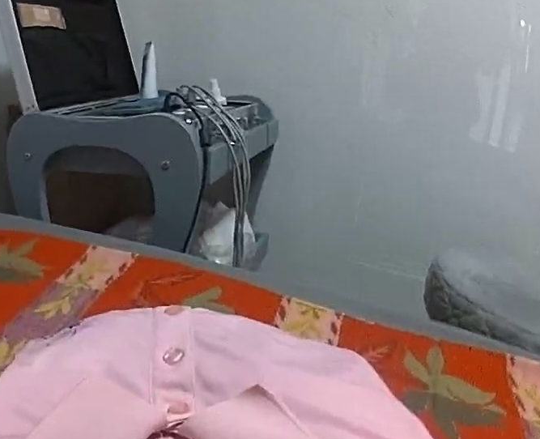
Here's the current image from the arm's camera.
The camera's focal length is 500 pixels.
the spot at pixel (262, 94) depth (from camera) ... 4.0 feet
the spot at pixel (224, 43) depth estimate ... 4.0 feet
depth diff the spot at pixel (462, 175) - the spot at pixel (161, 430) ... 3.0 feet
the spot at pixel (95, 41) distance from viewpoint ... 3.4 feet
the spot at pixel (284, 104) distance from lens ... 4.0 feet
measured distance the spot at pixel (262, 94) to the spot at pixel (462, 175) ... 1.7 feet
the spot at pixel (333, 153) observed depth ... 4.0 feet
